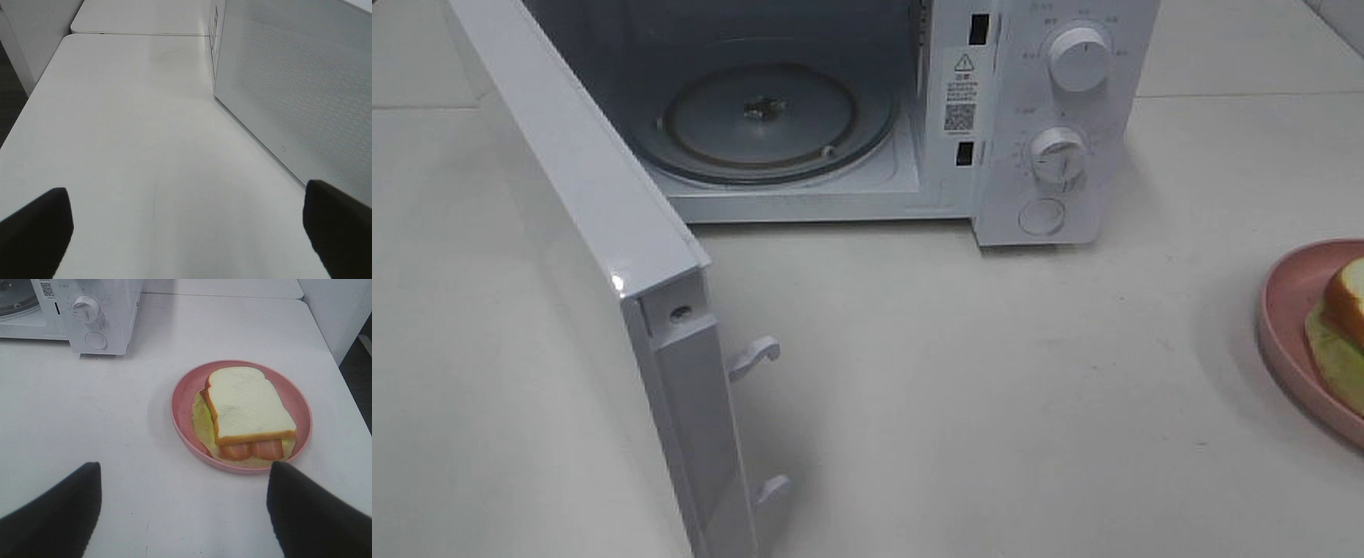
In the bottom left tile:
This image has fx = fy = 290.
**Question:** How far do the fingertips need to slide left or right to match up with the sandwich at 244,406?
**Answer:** Right 8.7 cm

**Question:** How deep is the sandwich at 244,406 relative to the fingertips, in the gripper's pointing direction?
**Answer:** Around 27.2 cm

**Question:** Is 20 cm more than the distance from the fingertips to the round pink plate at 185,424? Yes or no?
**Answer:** No

